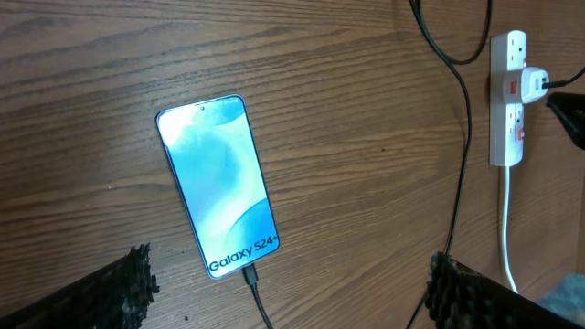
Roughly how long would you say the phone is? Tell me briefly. I make the phone about 6.2 inches.
